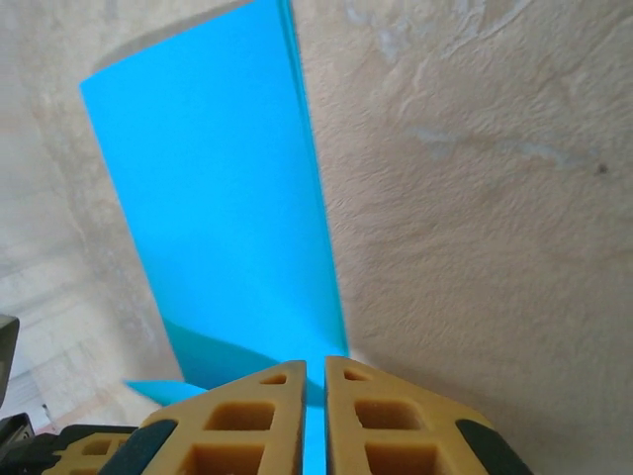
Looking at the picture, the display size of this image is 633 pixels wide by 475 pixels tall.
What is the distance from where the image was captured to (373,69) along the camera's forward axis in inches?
2.73

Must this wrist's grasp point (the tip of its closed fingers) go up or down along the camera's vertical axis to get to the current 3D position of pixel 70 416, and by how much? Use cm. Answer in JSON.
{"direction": "down", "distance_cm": 19.7}

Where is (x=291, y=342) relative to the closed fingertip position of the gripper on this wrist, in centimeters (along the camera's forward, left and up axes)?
(1.6, 0.7, 0.3)

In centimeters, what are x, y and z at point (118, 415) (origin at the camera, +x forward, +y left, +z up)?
(30.4, 15.4, -14.2)

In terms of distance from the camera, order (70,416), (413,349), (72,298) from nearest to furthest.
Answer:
(413,349), (72,298), (70,416)

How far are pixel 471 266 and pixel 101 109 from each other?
136 mm

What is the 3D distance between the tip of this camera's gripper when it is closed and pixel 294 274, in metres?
0.025

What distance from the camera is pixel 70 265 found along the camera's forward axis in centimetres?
24.2

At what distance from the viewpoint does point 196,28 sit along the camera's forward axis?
0.309ft

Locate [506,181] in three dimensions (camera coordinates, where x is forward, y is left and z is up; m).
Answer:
(0.061, -0.030, 0.008)

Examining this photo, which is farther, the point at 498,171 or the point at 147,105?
the point at 147,105

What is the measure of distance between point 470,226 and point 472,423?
0.033 metres

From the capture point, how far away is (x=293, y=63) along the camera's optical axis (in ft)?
0.258

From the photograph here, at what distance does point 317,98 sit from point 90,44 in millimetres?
100

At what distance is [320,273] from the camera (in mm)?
94

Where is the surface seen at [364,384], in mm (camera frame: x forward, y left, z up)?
(77, -10, -29)

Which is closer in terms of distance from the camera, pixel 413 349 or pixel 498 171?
pixel 498 171

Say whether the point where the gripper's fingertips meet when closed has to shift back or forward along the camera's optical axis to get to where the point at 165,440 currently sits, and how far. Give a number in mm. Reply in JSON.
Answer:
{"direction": "back", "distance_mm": 35}

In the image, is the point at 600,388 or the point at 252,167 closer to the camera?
the point at 600,388

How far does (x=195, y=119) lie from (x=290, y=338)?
0.065m

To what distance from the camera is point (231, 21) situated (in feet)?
0.280

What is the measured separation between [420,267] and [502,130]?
30mm

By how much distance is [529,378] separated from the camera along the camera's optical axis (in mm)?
70

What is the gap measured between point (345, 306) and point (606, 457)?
5.5 centimetres

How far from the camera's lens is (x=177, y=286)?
14.6 cm

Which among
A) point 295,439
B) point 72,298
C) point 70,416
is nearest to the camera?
point 295,439

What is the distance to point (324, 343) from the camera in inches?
3.99
